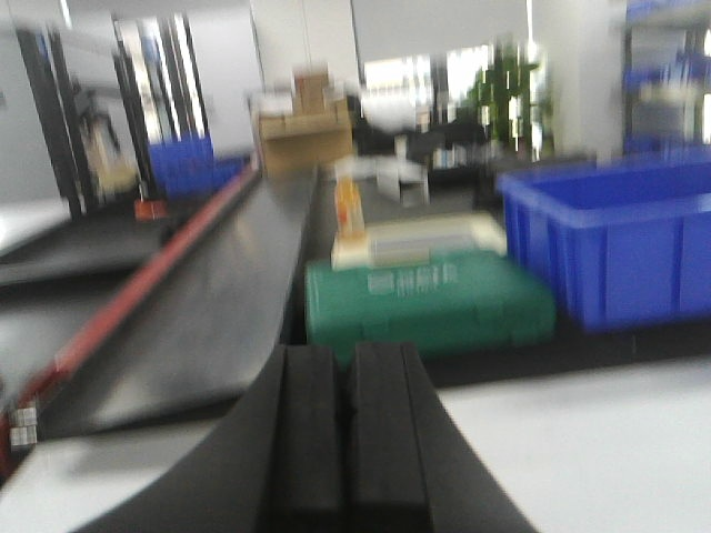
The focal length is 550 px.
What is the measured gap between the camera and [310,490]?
0.252ft

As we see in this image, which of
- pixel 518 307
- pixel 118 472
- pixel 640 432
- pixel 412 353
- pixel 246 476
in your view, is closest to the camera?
pixel 246 476

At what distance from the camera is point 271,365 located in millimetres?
107

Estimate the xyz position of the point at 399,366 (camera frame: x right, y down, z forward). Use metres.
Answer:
(0.011, 0.024, 0.106)

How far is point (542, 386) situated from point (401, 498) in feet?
2.316

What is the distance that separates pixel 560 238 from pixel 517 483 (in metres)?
0.356

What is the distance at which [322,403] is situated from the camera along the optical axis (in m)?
0.095

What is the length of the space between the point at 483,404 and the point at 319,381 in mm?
644

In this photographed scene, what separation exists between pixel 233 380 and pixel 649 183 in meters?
0.836

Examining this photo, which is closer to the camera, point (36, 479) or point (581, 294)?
point (36, 479)

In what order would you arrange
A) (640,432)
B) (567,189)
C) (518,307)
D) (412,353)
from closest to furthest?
(412,353) < (640,432) < (518,307) < (567,189)

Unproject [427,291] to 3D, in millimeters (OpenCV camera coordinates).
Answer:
(120, 73, 793)

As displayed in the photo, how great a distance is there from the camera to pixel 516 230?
37.46 inches

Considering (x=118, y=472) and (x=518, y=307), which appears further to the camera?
(x=518, y=307)

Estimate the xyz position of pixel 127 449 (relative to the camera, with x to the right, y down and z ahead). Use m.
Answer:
(-0.276, 0.265, 0.703)

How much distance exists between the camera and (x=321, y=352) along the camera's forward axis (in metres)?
0.112

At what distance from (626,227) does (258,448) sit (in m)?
0.739

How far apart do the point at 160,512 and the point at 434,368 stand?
708mm

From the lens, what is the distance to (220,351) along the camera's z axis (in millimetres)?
778

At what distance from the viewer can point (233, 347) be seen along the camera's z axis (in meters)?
0.782

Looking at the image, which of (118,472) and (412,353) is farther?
(118,472)

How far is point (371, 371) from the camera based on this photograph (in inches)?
4.05

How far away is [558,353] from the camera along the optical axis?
2.433 ft
